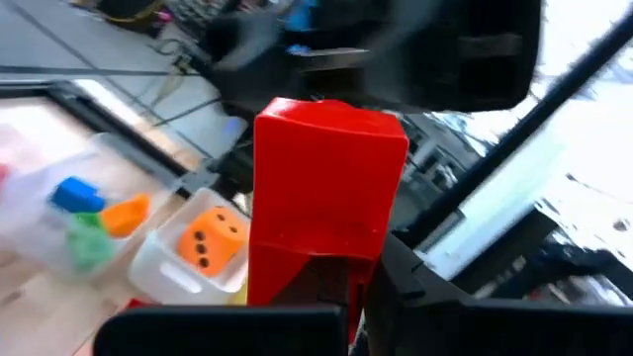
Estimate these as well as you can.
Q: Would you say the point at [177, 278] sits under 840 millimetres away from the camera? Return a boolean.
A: True
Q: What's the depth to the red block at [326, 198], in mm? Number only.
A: 72
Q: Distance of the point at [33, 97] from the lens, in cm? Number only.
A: 57
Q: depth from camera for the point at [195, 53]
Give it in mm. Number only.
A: 1113
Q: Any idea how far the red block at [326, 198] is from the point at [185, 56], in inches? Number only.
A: 49
